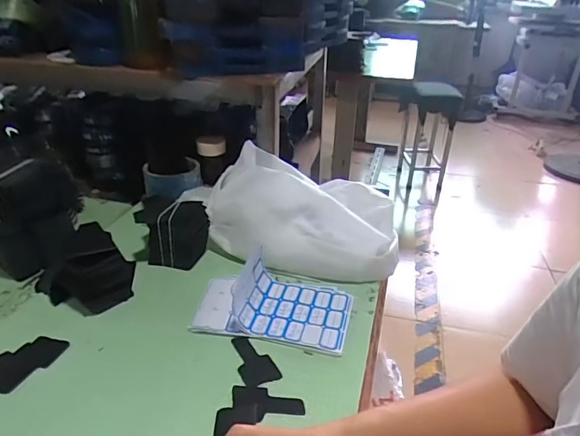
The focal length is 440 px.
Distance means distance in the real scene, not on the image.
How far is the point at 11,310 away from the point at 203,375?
312mm

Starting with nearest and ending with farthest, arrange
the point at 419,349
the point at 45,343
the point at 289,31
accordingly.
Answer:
the point at 45,343 < the point at 289,31 < the point at 419,349

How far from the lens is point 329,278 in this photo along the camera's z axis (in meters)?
0.707

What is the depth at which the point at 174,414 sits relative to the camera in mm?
495

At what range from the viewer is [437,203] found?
2583mm

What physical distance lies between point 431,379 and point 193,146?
1.120 meters

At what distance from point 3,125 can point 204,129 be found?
594 mm

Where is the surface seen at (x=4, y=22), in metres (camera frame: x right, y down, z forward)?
(-0.534, -0.365, 0.813)

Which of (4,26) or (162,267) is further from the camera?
(4,26)

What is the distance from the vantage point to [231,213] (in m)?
0.738

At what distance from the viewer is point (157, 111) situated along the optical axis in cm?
89.4

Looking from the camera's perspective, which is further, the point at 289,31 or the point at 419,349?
the point at 419,349

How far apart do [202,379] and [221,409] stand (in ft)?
0.182

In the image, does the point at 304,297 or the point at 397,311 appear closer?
the point at 304,297

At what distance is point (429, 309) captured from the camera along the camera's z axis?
1741mm

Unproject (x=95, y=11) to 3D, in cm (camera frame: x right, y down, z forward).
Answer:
(-34.9, -37.1, 78.3)

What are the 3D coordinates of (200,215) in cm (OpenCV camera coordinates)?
(-14.8, -0.4, 71.6)

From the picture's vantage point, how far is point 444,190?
2.680m

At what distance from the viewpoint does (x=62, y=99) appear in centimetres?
126.1

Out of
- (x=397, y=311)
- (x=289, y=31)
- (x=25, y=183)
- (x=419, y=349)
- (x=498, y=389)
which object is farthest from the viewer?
(x=397, y=311)

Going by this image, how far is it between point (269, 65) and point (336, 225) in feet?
1.050

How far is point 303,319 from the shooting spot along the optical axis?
24.45 inches

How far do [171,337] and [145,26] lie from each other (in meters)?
0.497
